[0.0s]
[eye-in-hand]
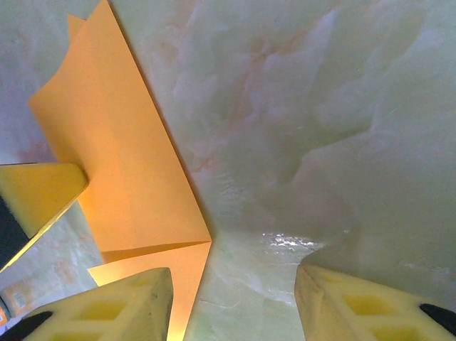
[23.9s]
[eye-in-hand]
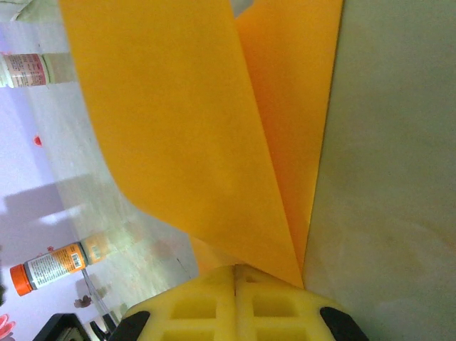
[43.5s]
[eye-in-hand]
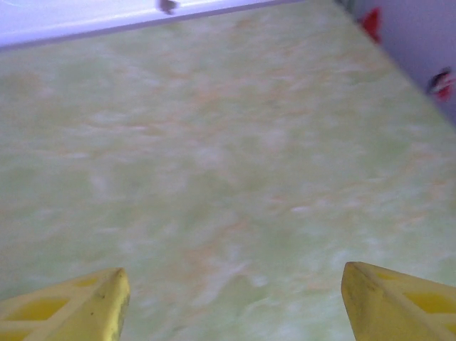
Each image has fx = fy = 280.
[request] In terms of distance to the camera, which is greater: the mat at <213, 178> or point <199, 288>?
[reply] The mat at <213, 178>.
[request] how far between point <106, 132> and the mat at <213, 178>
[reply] 14.3 centimetres.
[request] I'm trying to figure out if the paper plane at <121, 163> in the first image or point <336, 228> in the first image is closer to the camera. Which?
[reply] Point <336, 228> in the first image.
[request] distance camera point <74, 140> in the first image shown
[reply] 14.8 centimetres.
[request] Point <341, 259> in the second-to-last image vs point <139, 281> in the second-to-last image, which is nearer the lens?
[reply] Point <341, 259> in the second-to-last image.
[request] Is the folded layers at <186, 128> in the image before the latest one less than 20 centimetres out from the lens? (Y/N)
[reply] Y.
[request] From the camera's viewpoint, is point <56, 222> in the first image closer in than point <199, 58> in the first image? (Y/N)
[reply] N.
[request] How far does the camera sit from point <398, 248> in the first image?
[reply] 7.2 centimetres.
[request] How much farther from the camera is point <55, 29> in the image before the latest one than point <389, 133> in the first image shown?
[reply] 13.2 centimetres.
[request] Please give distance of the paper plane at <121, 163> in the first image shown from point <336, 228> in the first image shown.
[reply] 9.8 centimetres.
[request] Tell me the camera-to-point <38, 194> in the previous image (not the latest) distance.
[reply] 61.6 centimetres.
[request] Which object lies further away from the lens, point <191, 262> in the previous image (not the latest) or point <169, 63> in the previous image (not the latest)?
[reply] Point <191, 262> in the previous image (not the latest).
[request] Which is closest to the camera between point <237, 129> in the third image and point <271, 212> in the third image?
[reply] Point <271, 212> in the third image.
